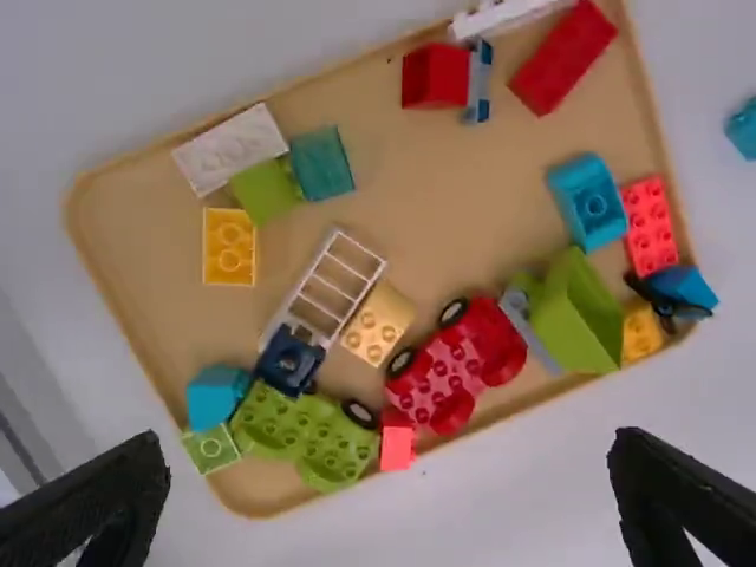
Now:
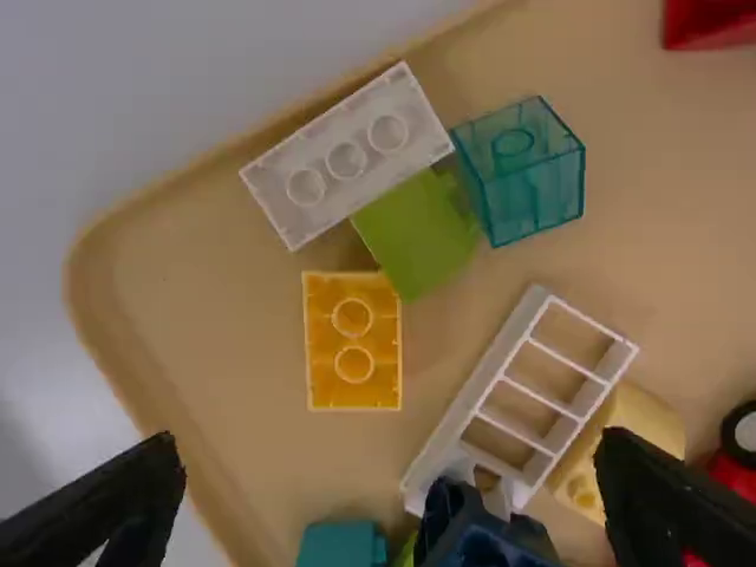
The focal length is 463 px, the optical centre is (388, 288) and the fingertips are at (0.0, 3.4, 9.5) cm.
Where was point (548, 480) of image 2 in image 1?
[339, 336]
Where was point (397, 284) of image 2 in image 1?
[251, 215]
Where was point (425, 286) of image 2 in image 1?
[266, 217]
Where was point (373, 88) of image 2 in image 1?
[246, 114]
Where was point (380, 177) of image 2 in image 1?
[248, 161]
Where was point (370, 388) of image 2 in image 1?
[237, 273]
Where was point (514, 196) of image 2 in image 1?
[316, 176]
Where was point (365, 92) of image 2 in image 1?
[241, 116]
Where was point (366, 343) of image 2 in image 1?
[236, 249]
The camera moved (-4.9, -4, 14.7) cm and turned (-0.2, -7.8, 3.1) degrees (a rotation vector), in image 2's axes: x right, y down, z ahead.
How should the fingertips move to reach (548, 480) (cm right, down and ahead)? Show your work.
Match in image 1: (339, 336)
Lens distortion: small
Without the rotation = (339, 336) rotated by (0.2, 7.8, -3.1) degrees = (405, 335)
Shift in y = 335 - 480 = -145 px
Pixels from centre = 335 - 288 = 47 px
Depth = (focal length * move down - pixels from centre * move ahead) / shift = (463 * (-4) - 47 * 14.7) / (-145) = (-1852 - 690.9) / (-145) = -2542.9 / (-145) = 17.5 cm
Right of the camera = (x - centre x) * depth / focal length = (548 - 388) * 17.5 / 463 = 6.0 cm
Down from the camera = (y - centre y) * depth / focal length = (480 - 288) * 17.5 / 463 = 7.3 cm
Offset = (right, down, depth) - fingertips = (6.0, 7.3, 17.5) - (0.0, 3.4, 9.5) = (6.0, 3.9, 8.0) cm
Would the fingertips close on that exact spot? no
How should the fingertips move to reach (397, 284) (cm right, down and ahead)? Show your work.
Match in image 1: (251, 215)
Lens distortion: small
Without the rotation = (251, 215) rotated by (0.2, 7.8, -3.1) degrees = (314, 221)
Shift in x = 314 - 397 = -83 px
Pixels from centre = 314 - 388 = -74 px
Depth = (focal length * move right - pixels from centre * move ahead) / shift = (463 * (-4.9) - (-74) * 14.7) / (-83) = (-2268.7 - (-1087.8)) / (-83) = -1180.9 / (-83) = 14.2 cm
Right of the camera = (x - centre x) * depth / focal length = (397 - 388) * 14.2 / 463 = 0.3 cm
Down from the camera = (y - centre y) * depth / focal length = (284 - 288) * 14.2 / 463 = -0.1 cm
Offset = (right, down, depth) - fingertips = (0.3, -0.1, 14.2) - (0.0, 3.4, 9.5) = (0.3, -3.5, 4.7) cm
Would the fingertips close on that exact spot? no
